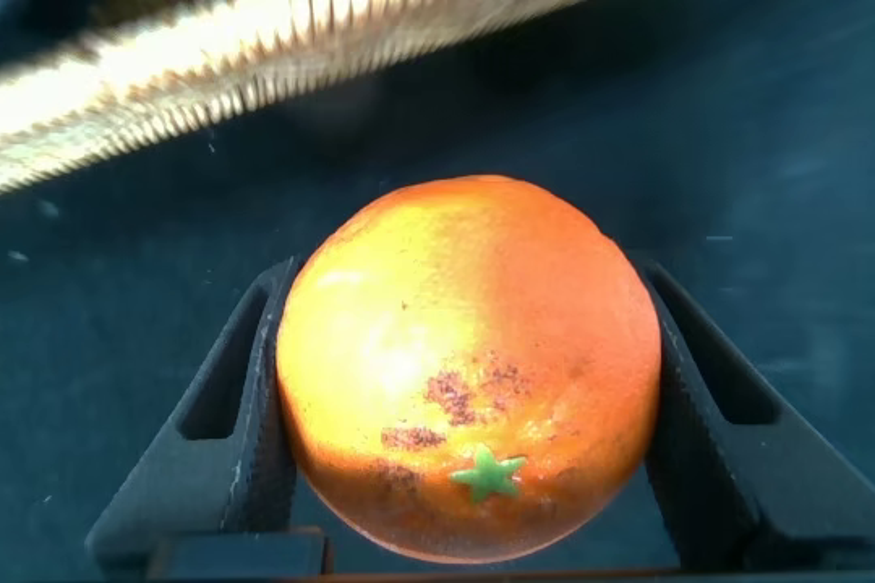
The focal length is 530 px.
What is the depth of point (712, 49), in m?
0.139
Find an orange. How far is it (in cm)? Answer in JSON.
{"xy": [470, 329], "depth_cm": 7.7}
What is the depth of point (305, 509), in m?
0.170
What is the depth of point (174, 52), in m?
0.075
